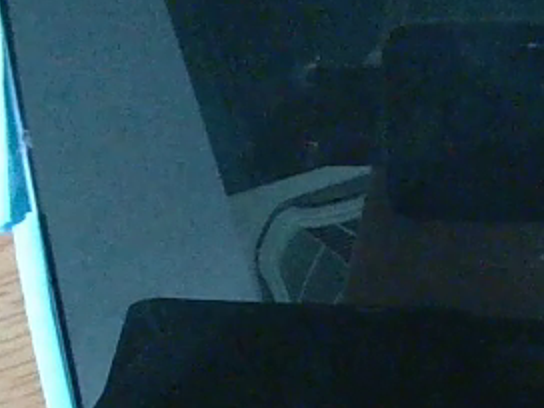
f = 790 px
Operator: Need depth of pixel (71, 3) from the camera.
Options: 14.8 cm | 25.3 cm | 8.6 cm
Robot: 8.6 cm
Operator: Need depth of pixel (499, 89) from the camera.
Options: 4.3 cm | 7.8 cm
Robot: 7.8 cm
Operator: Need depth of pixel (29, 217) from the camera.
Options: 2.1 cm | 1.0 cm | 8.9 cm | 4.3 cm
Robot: 8.9 cm
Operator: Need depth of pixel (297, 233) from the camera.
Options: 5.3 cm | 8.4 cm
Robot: 8.4 cm
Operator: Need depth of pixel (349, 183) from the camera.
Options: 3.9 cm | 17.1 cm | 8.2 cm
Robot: 8.2 cm
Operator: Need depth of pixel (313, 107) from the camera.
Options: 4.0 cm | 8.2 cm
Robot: 8.2 cm
